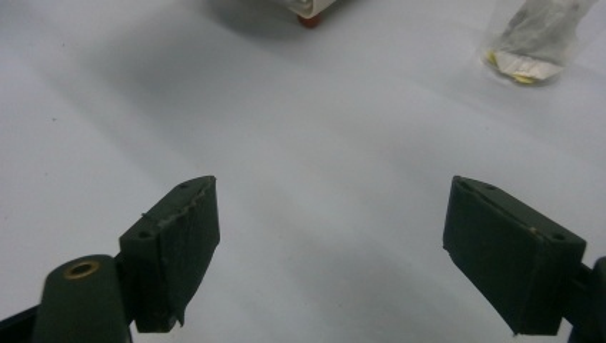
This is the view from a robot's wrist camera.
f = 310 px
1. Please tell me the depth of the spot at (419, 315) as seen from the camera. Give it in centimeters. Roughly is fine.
The spot at (419, 315) sits about 12 cm away.
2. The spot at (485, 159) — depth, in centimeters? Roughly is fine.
That's 16 cm.
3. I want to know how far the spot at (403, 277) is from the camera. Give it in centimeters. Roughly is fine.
13 cm.
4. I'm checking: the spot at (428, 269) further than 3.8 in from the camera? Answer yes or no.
yes
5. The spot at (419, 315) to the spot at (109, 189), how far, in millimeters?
It's about 156 mm.
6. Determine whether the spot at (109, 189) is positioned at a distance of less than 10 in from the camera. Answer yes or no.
yes
